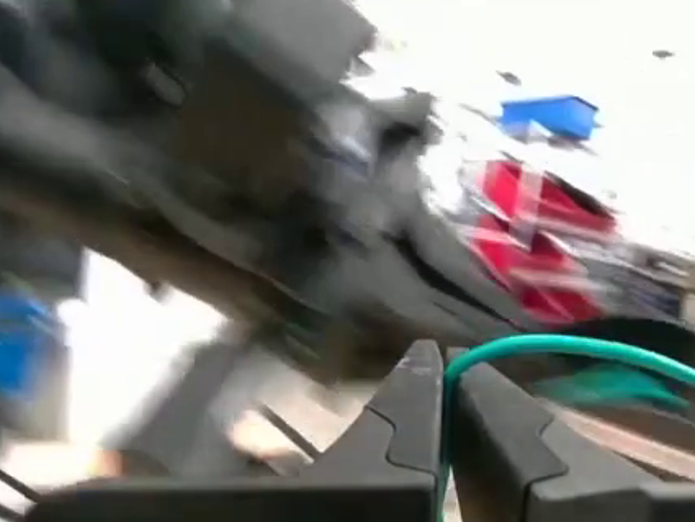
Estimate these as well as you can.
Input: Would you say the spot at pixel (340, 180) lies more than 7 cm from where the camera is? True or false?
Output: True.
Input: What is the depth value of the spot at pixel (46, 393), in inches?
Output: 74.1
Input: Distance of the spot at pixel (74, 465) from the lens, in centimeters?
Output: 61.2
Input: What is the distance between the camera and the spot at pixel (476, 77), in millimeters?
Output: 3445
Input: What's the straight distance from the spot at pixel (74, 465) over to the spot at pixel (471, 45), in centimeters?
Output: 346.7
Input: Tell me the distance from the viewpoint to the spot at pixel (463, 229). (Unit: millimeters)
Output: 3189
